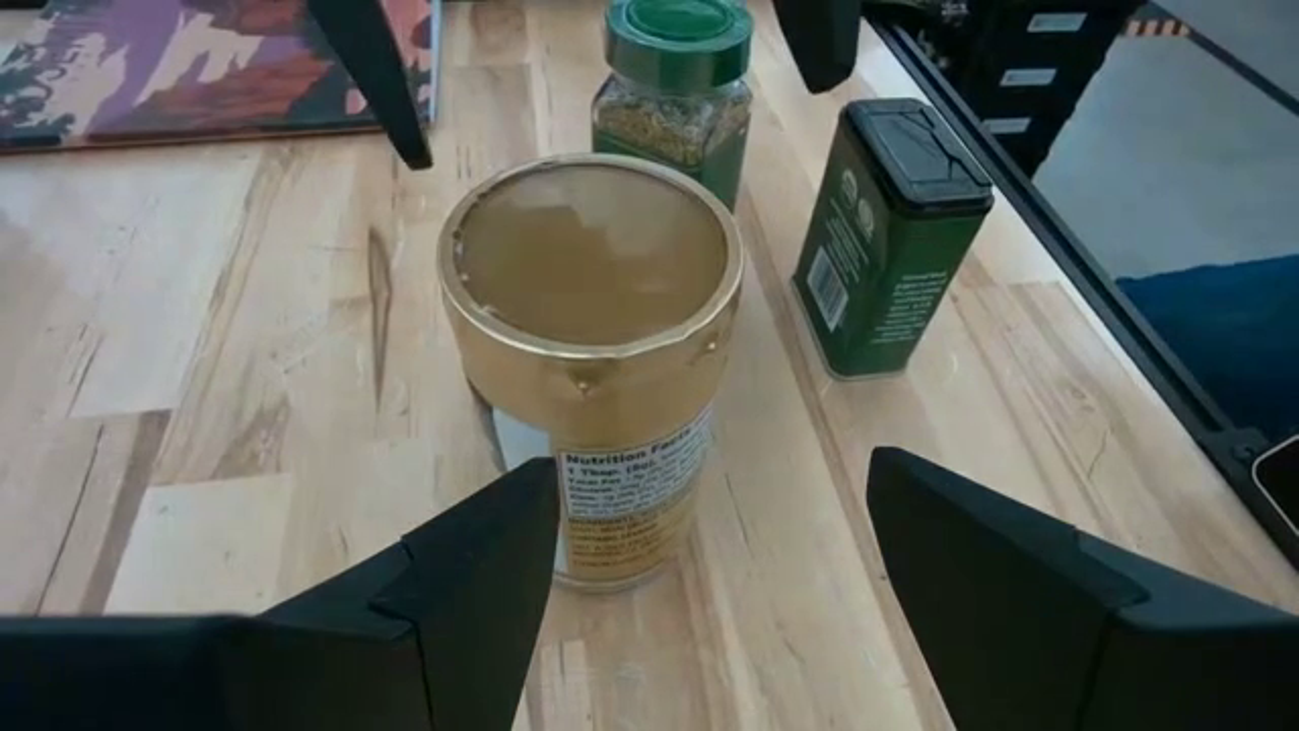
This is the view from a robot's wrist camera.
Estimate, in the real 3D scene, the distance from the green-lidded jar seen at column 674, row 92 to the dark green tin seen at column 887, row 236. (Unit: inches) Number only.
3.1

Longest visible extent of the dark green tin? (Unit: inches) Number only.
3.8

